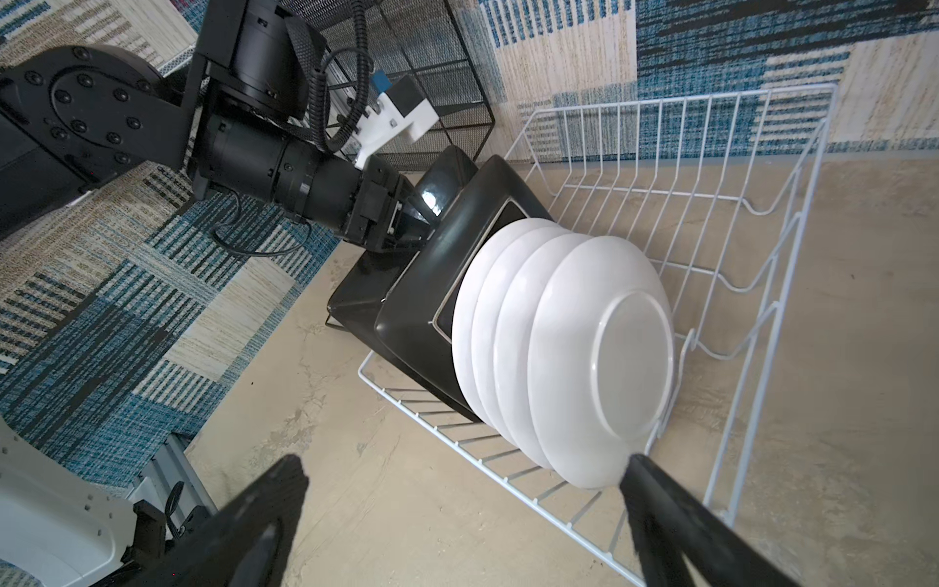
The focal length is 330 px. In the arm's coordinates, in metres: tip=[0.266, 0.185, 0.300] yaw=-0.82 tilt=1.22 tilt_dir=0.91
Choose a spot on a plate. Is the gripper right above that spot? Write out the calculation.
Plate: at (601, 349)
Spot straight below the gripper: (593, 557)
Error right in the picture ~ 0.051 m
Error up in the picture ~ 0.100 m
Picture right, in the arm's axes = (cos(yaw), sin(yaw)) = (cos(-0.82), sin(-0.82)) = (0.682, -0.731)
Picture up, in the arm's axes = (-sin(yaw), cos(yaw)) = (0.731, 0.682)
Move = error right * picture right + error up * picture up = 0.051 * (0.682, -0.731) + 0.100 * (0.731, 0.682) = (0.108, 0.031) m
Goal = tip + move = (0.266, 0.185) + (0.108, 0.031) = (0.374, 0.216) m
Length of the move = sqrt(0.108**2 + 0.031**2) = 0.112 m
Lined up (within 0.02 m)? 0.112 >= 0.02, so no
